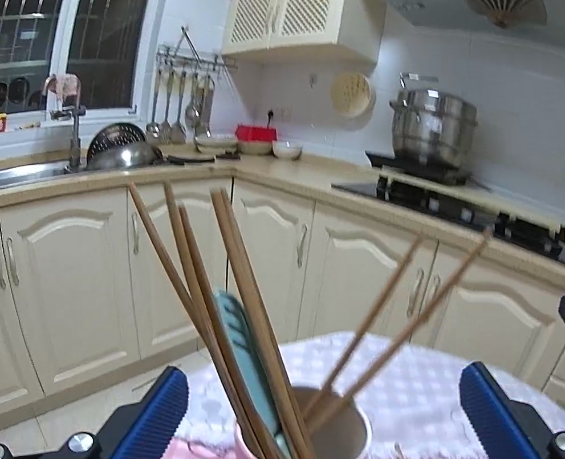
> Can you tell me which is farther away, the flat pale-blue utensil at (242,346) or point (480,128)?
point (480,128)
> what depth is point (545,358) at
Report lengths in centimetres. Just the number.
62.8
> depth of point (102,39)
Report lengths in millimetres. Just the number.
1336
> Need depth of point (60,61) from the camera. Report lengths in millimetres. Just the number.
1225
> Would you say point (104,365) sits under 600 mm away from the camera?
No
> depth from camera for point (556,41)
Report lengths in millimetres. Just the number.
874
